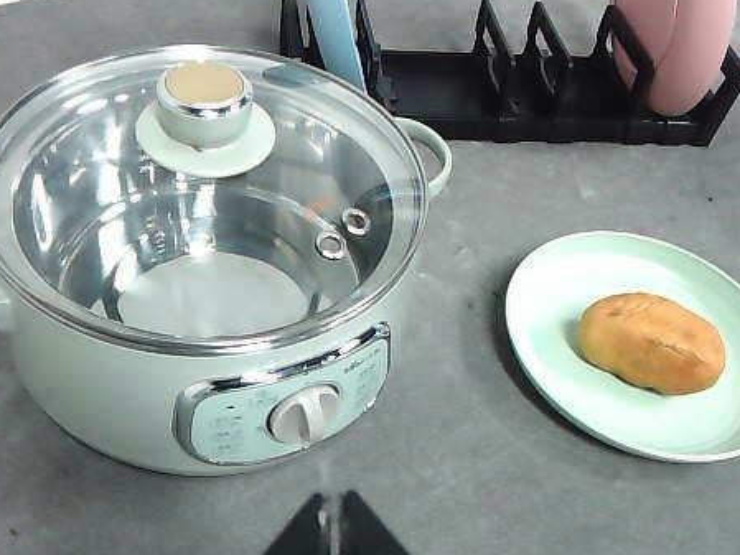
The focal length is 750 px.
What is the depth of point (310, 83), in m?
0.485
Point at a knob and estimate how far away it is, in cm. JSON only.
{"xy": [299, 420], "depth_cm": 38.0}
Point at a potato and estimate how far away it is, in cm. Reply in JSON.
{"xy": [643, 338], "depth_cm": 49.5}
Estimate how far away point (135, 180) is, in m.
0.489
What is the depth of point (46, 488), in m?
0.438
